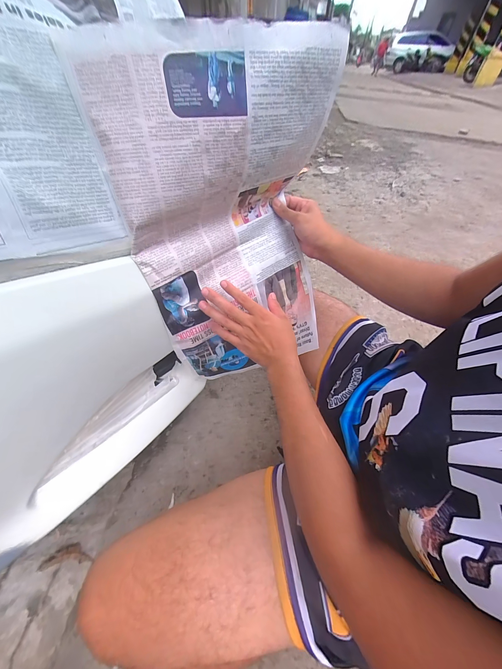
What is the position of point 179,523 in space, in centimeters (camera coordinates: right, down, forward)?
(-9.6, 25.2, 33.4)

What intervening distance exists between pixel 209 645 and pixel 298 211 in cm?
59.9

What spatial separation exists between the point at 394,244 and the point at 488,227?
2.006 feet

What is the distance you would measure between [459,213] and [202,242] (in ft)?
5.623

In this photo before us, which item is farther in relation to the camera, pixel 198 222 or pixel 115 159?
pixel 198 222

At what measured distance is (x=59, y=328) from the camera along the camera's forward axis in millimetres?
292

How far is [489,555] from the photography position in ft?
0.420

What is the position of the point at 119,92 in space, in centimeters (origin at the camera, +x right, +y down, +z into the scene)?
(-13.3, -24.5, 25.4)

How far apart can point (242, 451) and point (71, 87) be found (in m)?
0.692

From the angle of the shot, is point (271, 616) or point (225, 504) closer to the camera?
point (271, 616)

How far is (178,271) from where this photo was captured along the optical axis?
38.2 centimetres

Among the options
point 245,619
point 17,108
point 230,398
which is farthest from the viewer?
point 230,398

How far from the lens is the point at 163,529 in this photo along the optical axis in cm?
33.2

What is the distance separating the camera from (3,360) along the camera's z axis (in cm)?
26.3

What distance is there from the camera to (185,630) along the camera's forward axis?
0.875 feet

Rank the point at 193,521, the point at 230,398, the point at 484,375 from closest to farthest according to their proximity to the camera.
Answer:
the point at 484,375
the point at 193,521
the point at 230,398

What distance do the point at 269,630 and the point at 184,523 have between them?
14.2 cm

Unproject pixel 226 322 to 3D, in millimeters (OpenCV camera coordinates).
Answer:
(-40, -19, 408)

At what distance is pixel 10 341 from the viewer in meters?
0.263

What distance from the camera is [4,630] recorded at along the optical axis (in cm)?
43.0

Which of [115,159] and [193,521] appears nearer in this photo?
[115,159]

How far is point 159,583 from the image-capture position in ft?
0.941

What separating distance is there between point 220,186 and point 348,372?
1.213 ft
